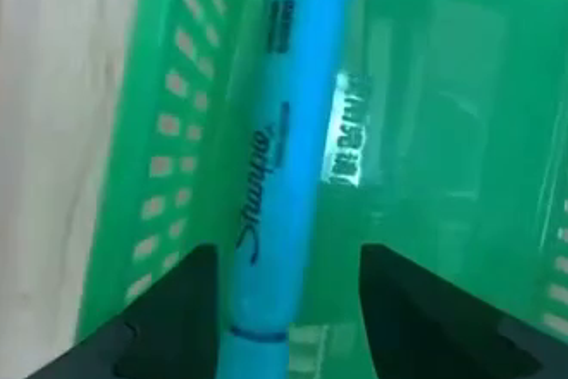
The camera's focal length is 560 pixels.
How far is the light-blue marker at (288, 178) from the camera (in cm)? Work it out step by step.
True size ≈ 1.5 cm
Edges: (248, 172), (318, 183)
Apparent size = √((318 − 248)² + (183 − 172)²) = 71 px
Depth = focal length × true size ÷ apparent size = 560 × 1.5 ÷ 71 = 11.8 cm
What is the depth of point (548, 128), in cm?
14.0
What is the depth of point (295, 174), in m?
0.116
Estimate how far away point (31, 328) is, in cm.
13.9
